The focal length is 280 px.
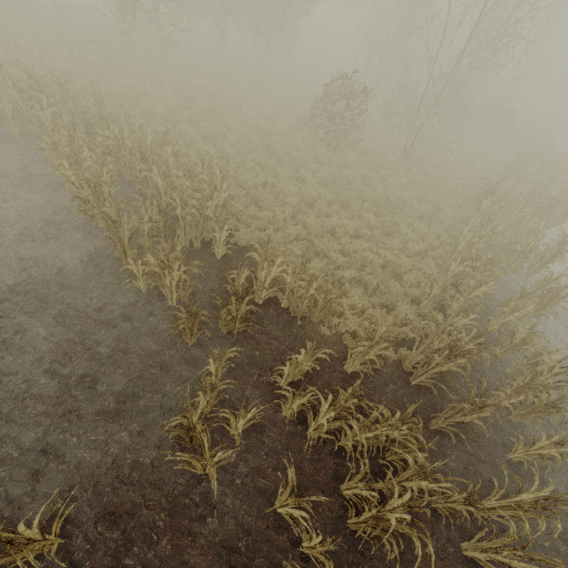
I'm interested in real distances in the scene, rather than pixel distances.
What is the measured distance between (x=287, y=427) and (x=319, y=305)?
8.47 feet

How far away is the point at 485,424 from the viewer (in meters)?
6.59

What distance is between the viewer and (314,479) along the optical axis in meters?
5.06

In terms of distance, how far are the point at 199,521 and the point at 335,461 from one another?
248cm

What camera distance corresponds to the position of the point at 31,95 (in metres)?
8.50

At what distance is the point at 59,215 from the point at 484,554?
11376 mm

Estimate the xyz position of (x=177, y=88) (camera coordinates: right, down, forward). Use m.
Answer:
(-5.50, -10.15, 14.73)

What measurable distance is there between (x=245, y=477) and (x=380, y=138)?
17707mm

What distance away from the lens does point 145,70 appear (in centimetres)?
1530

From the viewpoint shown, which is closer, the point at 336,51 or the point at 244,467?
the point at 244,467

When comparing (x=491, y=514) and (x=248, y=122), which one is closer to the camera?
(x=491, y=514)

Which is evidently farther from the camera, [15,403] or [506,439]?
[506,439]

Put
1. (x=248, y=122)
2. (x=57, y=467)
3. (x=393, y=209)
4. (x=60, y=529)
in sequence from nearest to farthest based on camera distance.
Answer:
1. (x=60, y=529)
2. (x=57, y=467)
3. (x=393, y=209)
4. (x=248, y=122)

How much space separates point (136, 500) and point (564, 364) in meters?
11.6

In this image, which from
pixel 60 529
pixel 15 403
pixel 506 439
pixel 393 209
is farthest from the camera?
pixel 393 209

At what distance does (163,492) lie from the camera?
14.7 ft

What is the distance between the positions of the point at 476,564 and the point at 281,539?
134 inches

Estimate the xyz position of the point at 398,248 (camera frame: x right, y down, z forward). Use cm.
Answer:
(408, -125, 1015)

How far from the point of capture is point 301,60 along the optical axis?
24.9 m

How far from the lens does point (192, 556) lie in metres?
4.11

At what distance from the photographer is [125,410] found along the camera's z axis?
5105 millimetres

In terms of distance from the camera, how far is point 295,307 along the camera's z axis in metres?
6.96

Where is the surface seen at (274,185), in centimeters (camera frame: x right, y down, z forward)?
(-37, -385, 1116)
